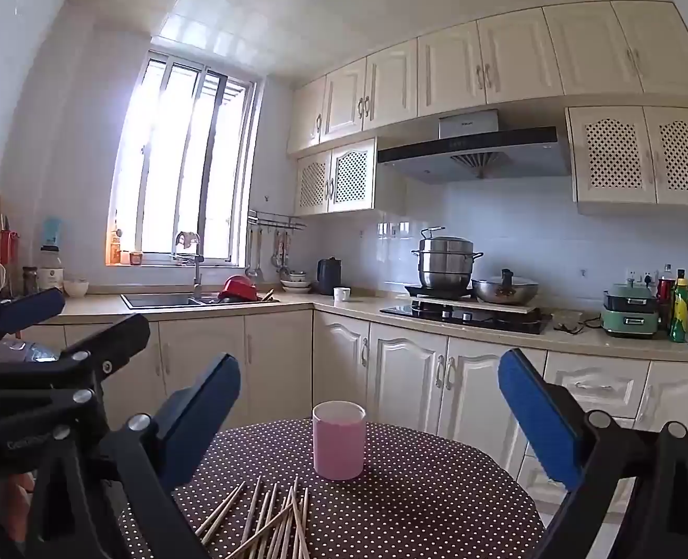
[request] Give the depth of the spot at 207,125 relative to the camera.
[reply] around 6.2 feet
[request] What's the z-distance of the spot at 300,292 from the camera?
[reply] around 7.0 feet
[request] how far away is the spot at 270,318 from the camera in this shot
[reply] around 5.3 feet
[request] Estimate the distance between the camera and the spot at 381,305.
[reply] around 5.8 feet
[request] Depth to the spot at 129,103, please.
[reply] around 4.5 feet
